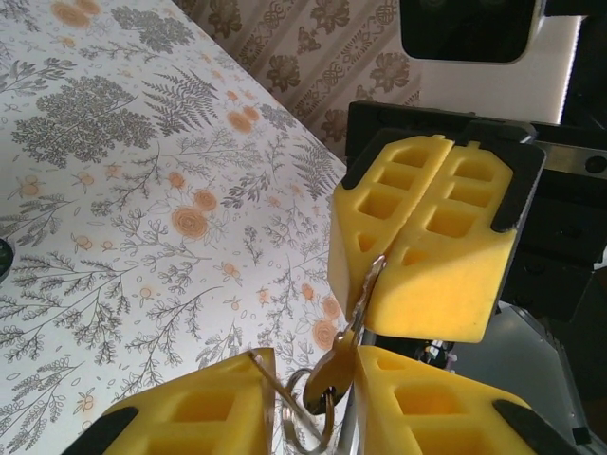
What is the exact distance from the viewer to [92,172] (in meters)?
0.356

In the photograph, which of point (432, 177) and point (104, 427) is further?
point (432, 177)

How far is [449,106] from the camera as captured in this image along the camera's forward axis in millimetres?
145

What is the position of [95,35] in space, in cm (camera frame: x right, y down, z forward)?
(-26.4, -24.0, 45.6)

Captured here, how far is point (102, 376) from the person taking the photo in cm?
27.3

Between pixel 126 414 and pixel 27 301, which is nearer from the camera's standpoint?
pixel 126 414

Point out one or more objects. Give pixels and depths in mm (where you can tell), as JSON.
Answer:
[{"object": "wire ring", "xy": [302, 423]}, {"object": "key", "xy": [334, 373], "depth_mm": 89}]

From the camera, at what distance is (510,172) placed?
0.103m

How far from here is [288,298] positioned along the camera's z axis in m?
0.429

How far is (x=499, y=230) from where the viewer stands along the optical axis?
89mm

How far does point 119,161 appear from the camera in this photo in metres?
0.381

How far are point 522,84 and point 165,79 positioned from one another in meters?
0.479

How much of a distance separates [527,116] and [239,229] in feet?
1.134

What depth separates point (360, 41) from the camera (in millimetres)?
616

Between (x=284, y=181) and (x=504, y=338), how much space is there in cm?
53.8

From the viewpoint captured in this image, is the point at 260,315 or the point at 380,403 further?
the point at 260,315

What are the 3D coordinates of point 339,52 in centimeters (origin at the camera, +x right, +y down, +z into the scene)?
(5.6, -30.4, 63.6)

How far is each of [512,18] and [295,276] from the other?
0.373m
